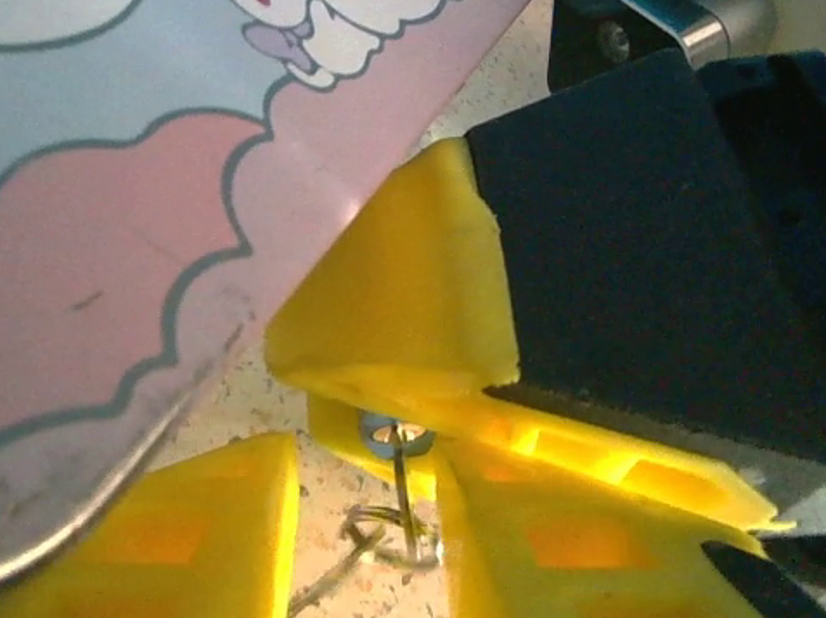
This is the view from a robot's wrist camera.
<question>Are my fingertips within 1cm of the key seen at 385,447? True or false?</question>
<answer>false</answer>
